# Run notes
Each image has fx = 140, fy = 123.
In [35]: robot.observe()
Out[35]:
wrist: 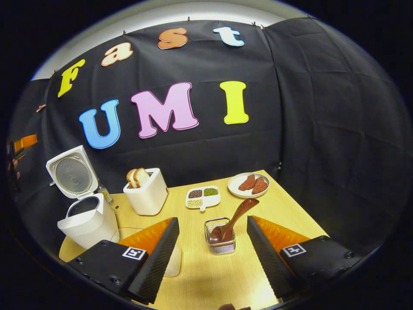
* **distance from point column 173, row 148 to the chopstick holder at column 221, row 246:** 65 centimetres.
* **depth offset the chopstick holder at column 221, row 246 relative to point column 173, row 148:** -51 centimetres.
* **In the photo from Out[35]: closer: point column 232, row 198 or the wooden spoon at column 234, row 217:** The wooden spoon at column 234, row 217.
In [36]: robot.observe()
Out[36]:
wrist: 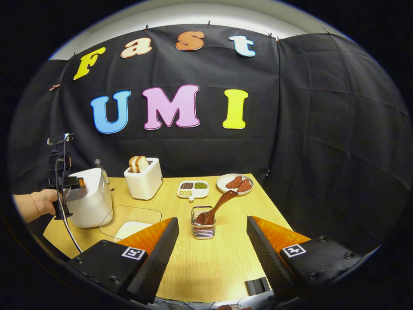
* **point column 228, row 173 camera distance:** 100 centimetres.
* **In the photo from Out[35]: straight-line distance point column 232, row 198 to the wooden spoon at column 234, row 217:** 28 centimetres.
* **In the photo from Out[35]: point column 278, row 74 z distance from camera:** 72 centimetres.
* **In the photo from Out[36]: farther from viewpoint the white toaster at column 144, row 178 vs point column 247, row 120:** Point column 247, row 120.
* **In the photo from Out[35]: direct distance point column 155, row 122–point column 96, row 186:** 51 centimetres.
